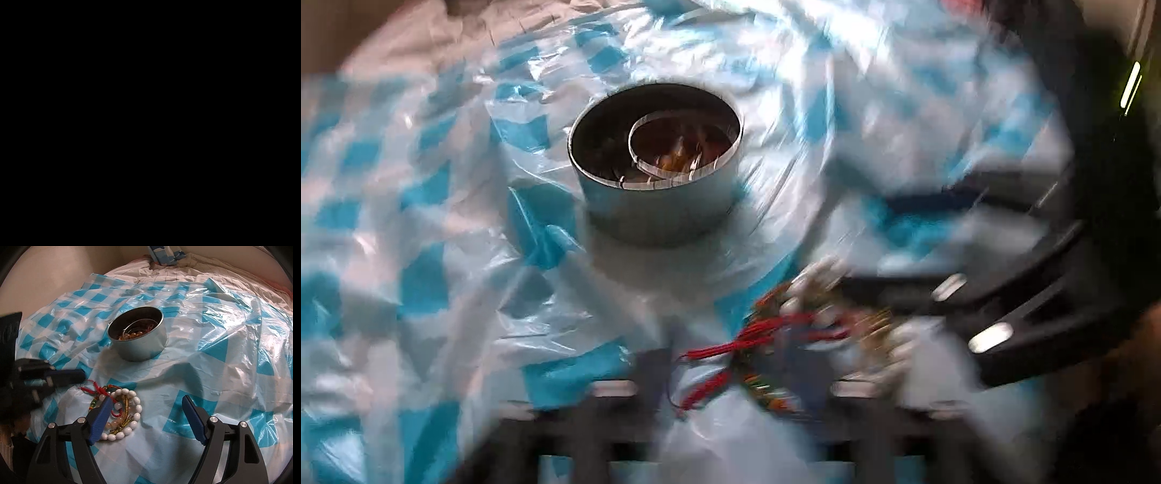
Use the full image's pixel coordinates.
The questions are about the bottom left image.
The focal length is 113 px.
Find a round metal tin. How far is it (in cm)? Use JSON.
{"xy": [139, 337], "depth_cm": 14.5}
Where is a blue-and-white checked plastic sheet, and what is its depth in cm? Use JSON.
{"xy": [219, 341], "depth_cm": 13.4}
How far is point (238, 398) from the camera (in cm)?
9.7
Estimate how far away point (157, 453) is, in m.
0.087
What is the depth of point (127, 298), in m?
0.347
